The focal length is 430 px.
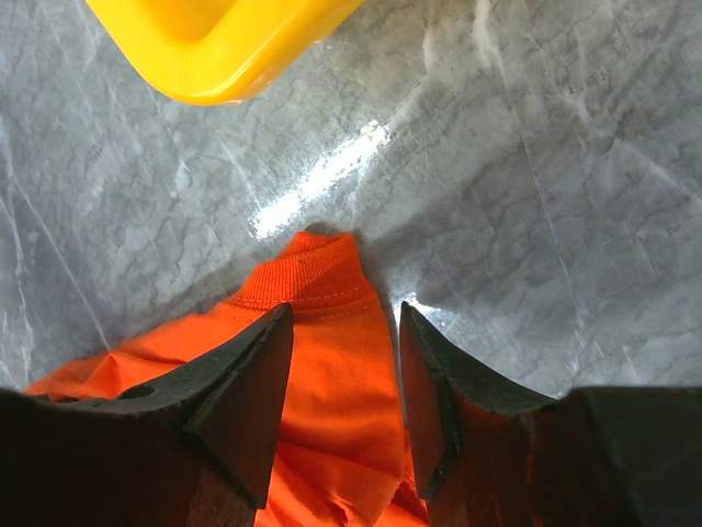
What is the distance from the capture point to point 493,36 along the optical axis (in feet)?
0.39

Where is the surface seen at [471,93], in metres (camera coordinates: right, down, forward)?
(0.033, -0.049, 0.127)

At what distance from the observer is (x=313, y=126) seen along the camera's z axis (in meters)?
0.15

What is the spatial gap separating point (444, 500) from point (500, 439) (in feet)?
0.12

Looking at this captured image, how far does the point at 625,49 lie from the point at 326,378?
13.8cm

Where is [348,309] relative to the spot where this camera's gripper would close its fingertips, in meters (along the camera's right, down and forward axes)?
(0.001, -0.001, 0.007)

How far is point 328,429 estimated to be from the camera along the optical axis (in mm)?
166

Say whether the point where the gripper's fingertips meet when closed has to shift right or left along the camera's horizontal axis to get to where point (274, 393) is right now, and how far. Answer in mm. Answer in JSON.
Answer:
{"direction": "left", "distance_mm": 18}

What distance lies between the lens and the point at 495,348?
15.5cm

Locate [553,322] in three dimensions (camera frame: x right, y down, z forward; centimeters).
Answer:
(6.5, 2.1, 14.5)

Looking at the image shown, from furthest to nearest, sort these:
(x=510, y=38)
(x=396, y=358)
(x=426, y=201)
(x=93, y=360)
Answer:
(x=93, y=360) → (x=396, y=358) → (x=426, y=201) → (x=510, y=38)

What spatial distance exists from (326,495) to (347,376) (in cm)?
4.6

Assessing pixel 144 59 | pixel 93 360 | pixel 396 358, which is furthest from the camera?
pixel 93 360

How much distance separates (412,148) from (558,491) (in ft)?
0.38

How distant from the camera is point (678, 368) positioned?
0.448ft

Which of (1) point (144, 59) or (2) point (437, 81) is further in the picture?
(2) point (437, 81)

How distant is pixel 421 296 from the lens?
0.516 ft

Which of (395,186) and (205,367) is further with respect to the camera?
(395,186)

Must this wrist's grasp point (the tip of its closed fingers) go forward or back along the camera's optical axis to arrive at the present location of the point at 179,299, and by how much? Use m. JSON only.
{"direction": "forward", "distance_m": 0.049}

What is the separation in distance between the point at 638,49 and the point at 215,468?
0.451 ft

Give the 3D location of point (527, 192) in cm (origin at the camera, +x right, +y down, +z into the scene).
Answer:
(5.1, -2.1, 13.2)

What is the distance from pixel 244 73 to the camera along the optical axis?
8.2 centimetres

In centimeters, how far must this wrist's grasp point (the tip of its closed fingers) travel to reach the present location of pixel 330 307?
0.8

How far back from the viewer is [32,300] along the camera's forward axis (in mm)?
237

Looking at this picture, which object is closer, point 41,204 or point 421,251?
point 421,251

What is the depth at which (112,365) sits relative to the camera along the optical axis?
0.20m

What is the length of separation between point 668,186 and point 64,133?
22.6 cm
